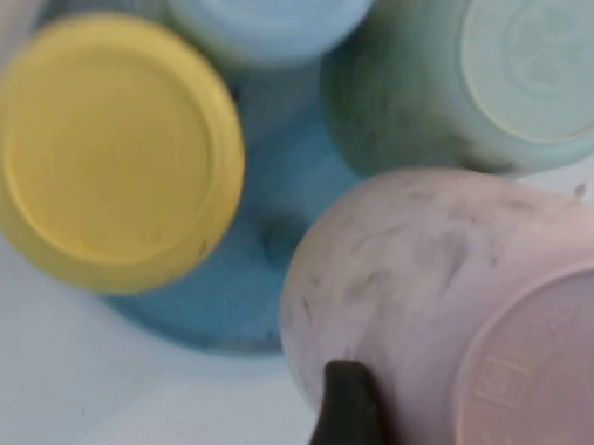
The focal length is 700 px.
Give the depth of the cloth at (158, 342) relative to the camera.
Not visible
At which pixel can you see the pink cup, and how far away, in inches?
(470, 326), 3.8 inches
Range to the spot at (572, 317)?
3.8 inches
